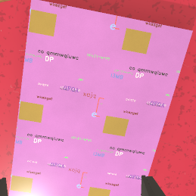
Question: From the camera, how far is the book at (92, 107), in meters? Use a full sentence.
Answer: Along the camera's viewing axis, the book at (92, 107) is 0.220 m out.

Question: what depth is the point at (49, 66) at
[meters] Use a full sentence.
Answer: From where the picture was taken, the point at (49, 66) is about 0.206 m away.

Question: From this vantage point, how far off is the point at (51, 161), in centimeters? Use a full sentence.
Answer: Seen from the camera, the point at (51, 161) lies at a depth of 23.7 cm.

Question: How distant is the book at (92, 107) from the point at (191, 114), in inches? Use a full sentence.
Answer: The segment joining the point at (191, 114) and the book at (92, 107) has a length of 3.9 in.

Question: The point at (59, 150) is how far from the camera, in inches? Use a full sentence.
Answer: Seen from the camera, the point at (59, 150) lies at a depth of 9.2 in.

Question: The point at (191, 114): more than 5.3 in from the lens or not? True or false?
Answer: True

